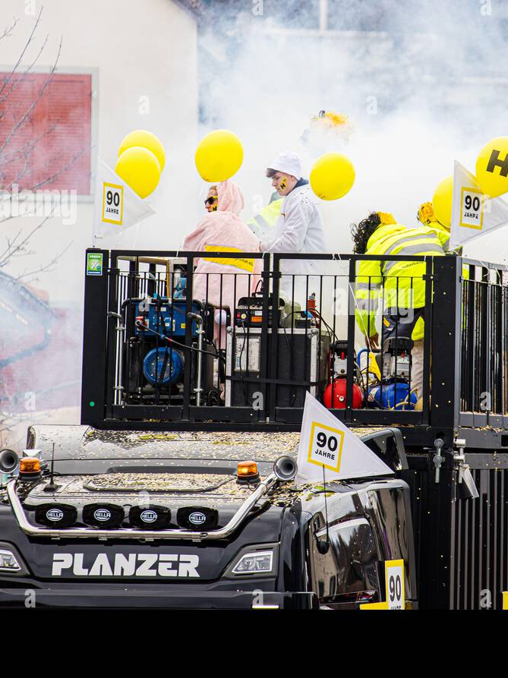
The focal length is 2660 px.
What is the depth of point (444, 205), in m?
20.578
